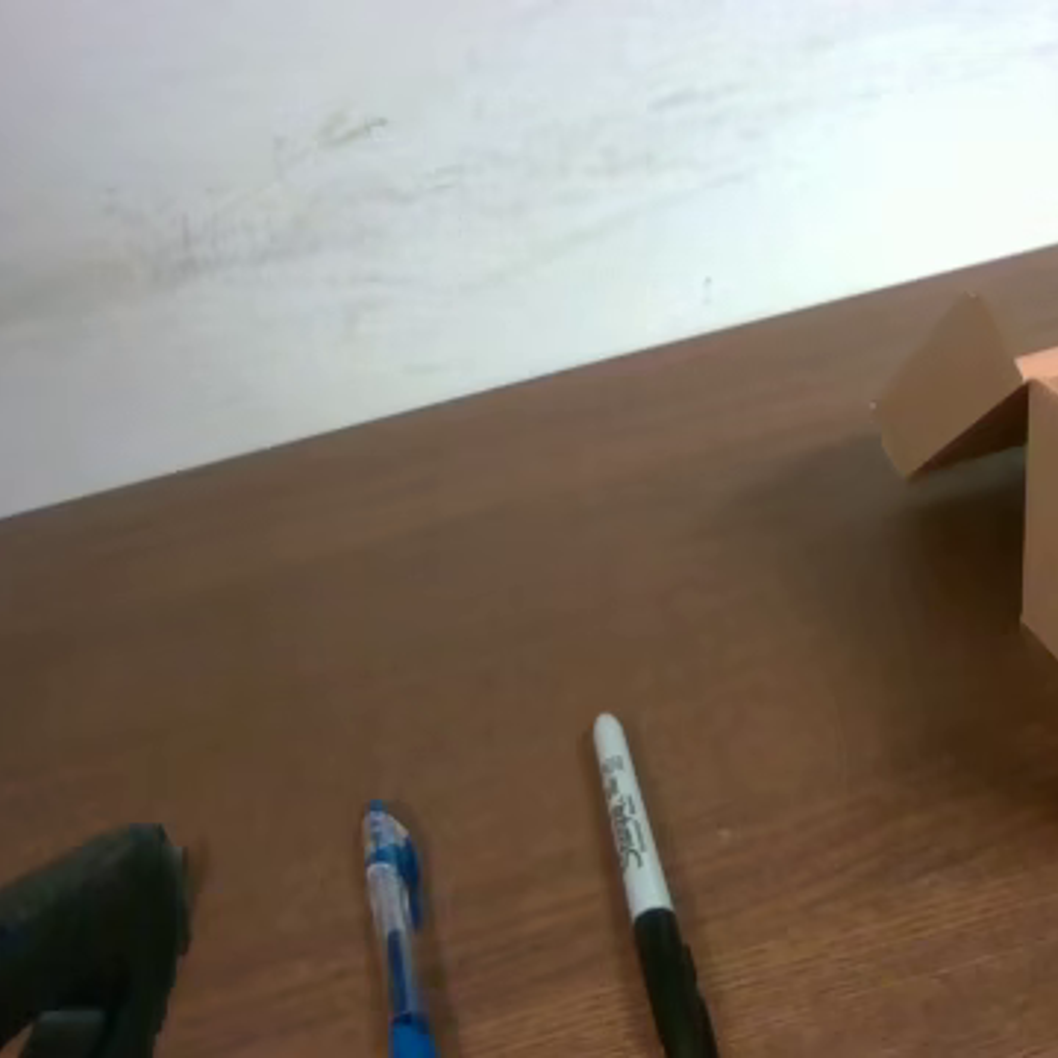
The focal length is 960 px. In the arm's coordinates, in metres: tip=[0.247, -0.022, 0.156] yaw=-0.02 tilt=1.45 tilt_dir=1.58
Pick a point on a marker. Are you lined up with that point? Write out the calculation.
Marker: at (656, 950)
Spot straight below the gripper: below the picture
Error right in the picture: about -0.027 m
Error up in the picture: about 0.093 m
Picture right, in the arm's axes = (cos(yaw), sin(yaw)) = (cos(-0.02), sin(-0.02)) = (1.000, -0.020)
Picture up, in the arm's axes = (-sin(yaw), cos(yaw)) = (0.020, 1.000)
Move = error right * picture right + error up * picture up = -0.027 * (1.000, -0.020) + 0.093 * (0.020, 1.000) = (-0.025, 0.094) m
Target = tip + move = (0.247, -0.022) + (-0.025, 0.094) = (0.222, 0.072) m
Length of the move = sqrt((-0.025)^2 + 0.094^2) = 0.097 m
Lined up (within 0.02 m)? 0.097 >= 0.02, so no
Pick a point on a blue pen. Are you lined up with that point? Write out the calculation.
Blue pen: at (389, 841)
Spot straight below the gripper: below the picture
Error right in the picture: about -0.117 m
Error up in the picture: about 0.144 m
Picture right, in the arm's axes = (cos(yaw), sin(yaw)) = (cos(-0.02), sin(-0.02)) = (1.000, -0.020)
Picture up, in the arm's axes = (-sin(yaw), cos(yaw)) = (0.020, 1.000)
Move = error right * picture right + error up * picture up = -0.117 * (1.000, -0.020) + 0.144 * (0.020, 1.000) = (-0.114, 0.146) m
Target = tip + move = (0.247, -0.022) + (-0.114, 0.146) = (0.133, 0.124) m
Length of the move = sqrt((-0.114)^2 + 0.146^2) = 0.185 m
Lined up (within 0.02 m)? 0.185 >= 0.02, so no
